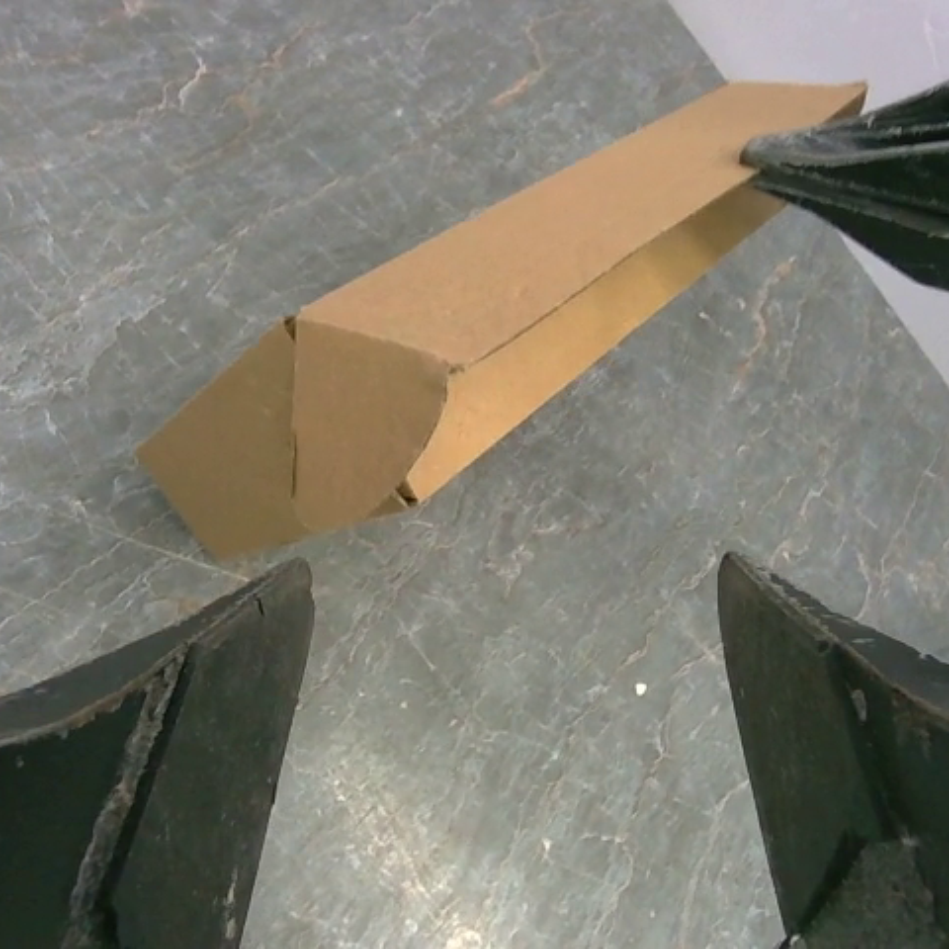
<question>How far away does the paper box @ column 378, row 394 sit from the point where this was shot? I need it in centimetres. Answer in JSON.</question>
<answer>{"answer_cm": 19.3}</answer>
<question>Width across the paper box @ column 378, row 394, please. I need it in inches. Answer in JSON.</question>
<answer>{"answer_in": 2.3}</answer>
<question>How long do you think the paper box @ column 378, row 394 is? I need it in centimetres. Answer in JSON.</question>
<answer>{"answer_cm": 32.4}</answer>
